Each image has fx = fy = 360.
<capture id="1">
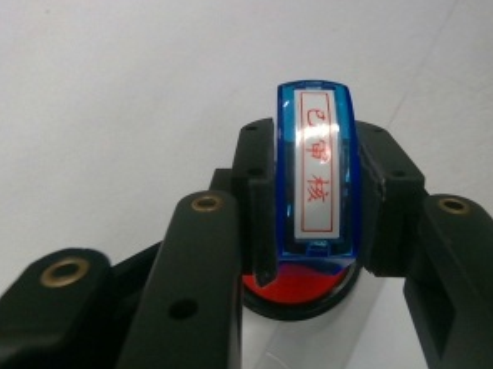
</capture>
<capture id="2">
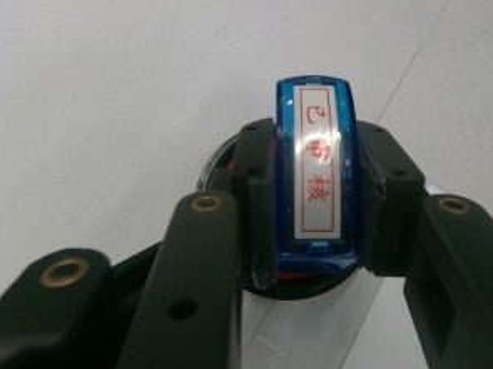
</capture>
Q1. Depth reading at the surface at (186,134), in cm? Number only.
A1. 16

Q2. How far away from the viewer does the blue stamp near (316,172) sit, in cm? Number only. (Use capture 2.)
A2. 10

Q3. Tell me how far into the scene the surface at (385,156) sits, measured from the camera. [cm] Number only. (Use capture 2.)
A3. 9

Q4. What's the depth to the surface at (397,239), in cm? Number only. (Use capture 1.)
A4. 9

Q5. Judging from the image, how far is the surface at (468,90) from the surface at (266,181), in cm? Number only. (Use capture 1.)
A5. 19

